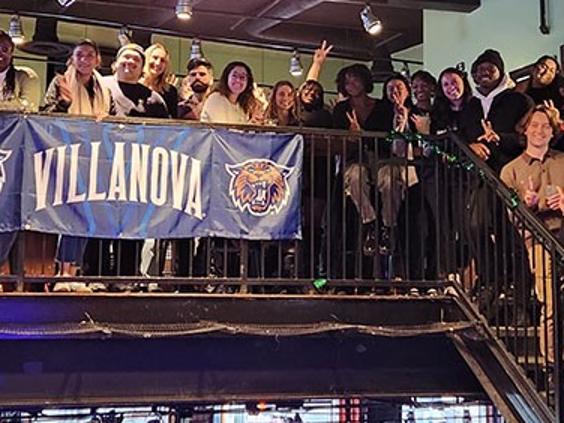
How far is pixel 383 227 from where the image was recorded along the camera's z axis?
19.4 ft

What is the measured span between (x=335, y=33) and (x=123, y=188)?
7573mm

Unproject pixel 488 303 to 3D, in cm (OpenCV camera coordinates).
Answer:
(115, 52, 538)

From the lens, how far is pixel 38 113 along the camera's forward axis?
5065 mm

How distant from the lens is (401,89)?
6443 millimetres

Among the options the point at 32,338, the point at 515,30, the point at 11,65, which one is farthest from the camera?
the point at 515,30

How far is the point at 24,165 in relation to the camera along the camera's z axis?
16.4ft

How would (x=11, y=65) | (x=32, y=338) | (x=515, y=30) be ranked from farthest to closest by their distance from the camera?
(x=515, y=30), (x=11, y=65), (x=32, y=338)

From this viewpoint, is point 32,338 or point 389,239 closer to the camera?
point 32,338

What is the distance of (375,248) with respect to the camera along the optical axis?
18.1 feet

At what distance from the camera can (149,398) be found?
195 inches

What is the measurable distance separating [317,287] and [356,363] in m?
0.51

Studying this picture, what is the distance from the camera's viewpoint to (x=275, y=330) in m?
5.01

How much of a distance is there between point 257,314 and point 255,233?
51 centimetres

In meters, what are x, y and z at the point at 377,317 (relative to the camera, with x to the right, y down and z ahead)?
(0.52, 0.59, 5.31)

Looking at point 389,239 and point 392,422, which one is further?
point 392,422

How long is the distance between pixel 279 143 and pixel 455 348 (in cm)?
155

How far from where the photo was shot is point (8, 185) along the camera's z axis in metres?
5.02

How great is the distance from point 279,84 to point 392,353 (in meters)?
2.11

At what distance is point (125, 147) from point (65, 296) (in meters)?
0.88

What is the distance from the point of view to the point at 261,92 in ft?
23.8

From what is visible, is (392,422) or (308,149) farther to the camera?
(392,422)

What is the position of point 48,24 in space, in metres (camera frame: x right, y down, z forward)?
(-2.59, -2.07, 10.59)
